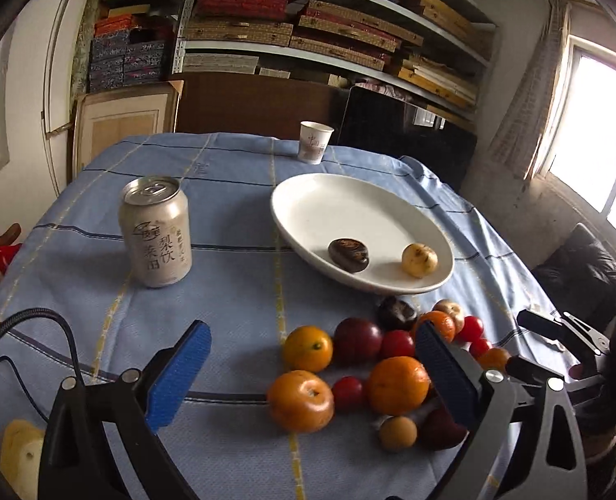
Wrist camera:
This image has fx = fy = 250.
Give the depth of point 369,355 relative to the camera.
a) 35.1 cm
b) 18.3 cm
c) 129.3 cm
d) 67.4 cm
Answer:
b)
Which is closer: point 437,271, point 236,190?
a) point 437,271
b) point 236,190
Answer:
a)
Quick one: point 99,303 or point 376,47, which is farther out from the camera?
a) point 376,47
b) point 99,303
Answer:
a)
the depth at point 210,308?
a) 79.0 cm
b) 32.6 cm
c) 20.9 cm
d) 50.8 cm
Answer:
c)
What's the camera depth reading for point 427,121?
a) 122.6 cm
b) 43.3 cm
c) 72.9 cm
d) 25.7 cm
Answer:
a)
how far is point 210,308 from point 369,355 in real life
a) 8.1 cm
b) 14.1 cm
Answer:
b)
